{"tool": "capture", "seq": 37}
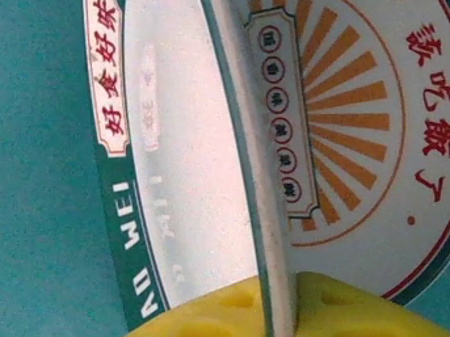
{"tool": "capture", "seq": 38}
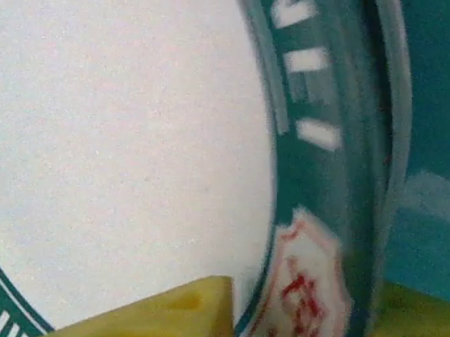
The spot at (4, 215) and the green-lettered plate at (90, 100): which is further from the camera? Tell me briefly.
The spot at (4, 215), I'd say.
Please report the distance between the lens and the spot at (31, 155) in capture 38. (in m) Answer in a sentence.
That's 0.149 metres.
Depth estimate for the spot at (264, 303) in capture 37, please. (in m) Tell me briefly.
Roughly 0.074 metres.
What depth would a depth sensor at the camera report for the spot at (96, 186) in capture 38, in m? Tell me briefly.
0.137 metres.
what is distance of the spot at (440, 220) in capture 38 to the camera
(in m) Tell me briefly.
About 0.120 metres from the camera.
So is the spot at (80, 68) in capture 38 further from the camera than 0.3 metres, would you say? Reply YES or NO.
NO
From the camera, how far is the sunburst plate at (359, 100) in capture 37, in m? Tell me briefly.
Roughly 0.186 metres.
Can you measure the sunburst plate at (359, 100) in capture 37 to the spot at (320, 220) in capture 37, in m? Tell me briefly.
Around 0.052 metres, point to point.
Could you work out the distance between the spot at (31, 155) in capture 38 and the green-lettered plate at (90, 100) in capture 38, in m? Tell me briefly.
Close to 0.032 metres.
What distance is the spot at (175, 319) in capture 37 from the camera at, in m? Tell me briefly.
Roughly 0.077 metres from the viewpoint.
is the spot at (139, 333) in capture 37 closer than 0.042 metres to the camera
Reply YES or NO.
NO
